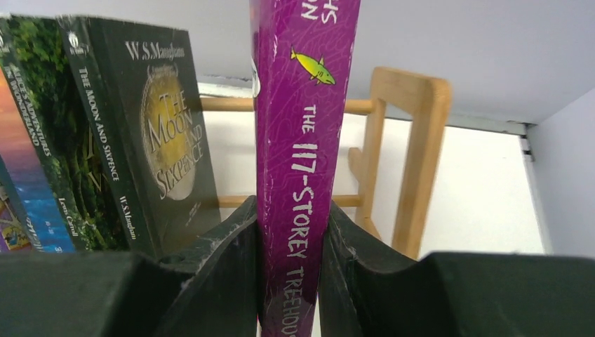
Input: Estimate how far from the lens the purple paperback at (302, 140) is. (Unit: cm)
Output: Roughly 9.0 cm.
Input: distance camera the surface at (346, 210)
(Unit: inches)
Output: 15.7 in, roughly.
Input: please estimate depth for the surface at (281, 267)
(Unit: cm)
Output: Its depth is about 10.8 cm.
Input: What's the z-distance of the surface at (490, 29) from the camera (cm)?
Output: 35.2 cm from the camera.
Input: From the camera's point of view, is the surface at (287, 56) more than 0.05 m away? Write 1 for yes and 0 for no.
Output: 1
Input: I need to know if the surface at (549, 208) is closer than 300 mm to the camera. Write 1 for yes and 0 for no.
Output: 0
